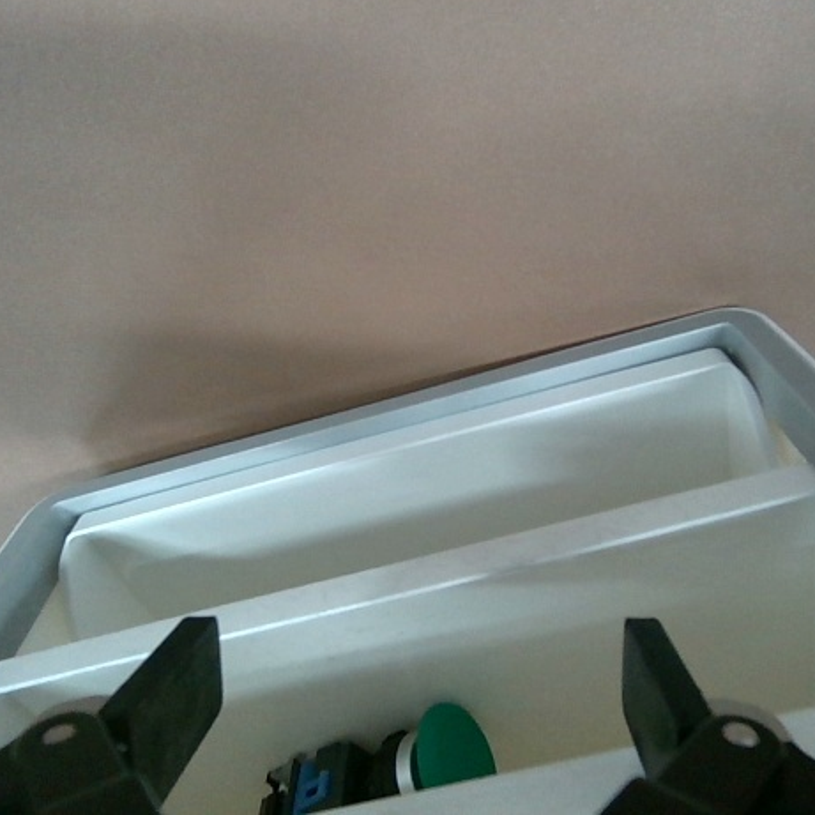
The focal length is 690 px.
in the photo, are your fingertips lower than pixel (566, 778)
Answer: no
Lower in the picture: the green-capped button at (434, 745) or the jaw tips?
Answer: the green-capped button at (434, 745)
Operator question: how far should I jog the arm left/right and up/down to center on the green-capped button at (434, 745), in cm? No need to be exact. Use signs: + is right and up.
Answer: 0, -5
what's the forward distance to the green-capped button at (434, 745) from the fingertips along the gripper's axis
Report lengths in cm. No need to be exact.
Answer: 4
